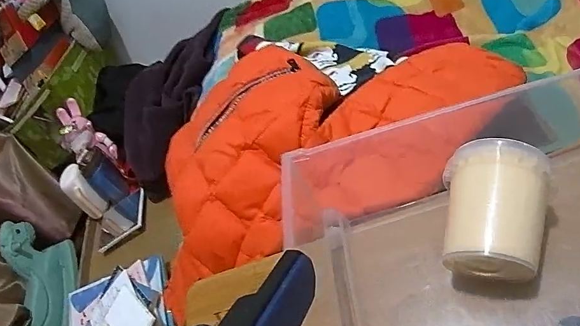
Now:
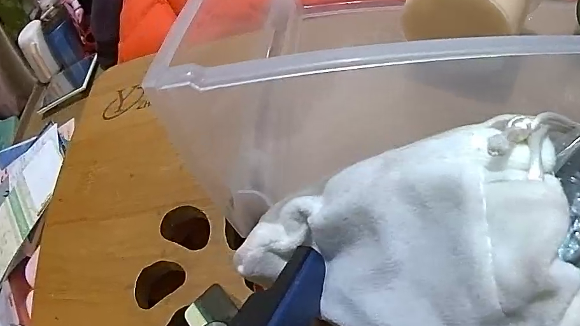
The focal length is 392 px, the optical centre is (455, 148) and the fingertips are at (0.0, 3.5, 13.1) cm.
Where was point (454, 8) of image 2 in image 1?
[486, 262]
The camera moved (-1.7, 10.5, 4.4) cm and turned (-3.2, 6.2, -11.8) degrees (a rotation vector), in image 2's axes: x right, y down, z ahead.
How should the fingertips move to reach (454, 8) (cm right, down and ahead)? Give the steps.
Match in image 1: (486, 262)
Lens distortion: small
With the camera's turn undone = (486, 262) rotated by (3.2, -6.2, 11.8) degrees = (422, 238)
Parallax in y = 238 − 8 = 230 px
Pixels from centre = 238 − 148 = 90 px
Depth = (focal length × move down − pixels from centre × move ahead) ÷ parallax = (392 × 10.5 − 90 × 4.4) ÷ 230 = (4116 − 396) ÷ 230 = 3720 ÷ 230 = 16.2 cm
Right of the camera ≈ 0.0 cm
Down from the camera ≈ -6.1 cm
From the fingertips = (right, down, depth) − fingertips = (0.0, -6.1, 16.2) − (0.0, 3.5, 13.1) = (0.0, -9.6, 3.1) cm
Would closing now pinch that exact spot? no
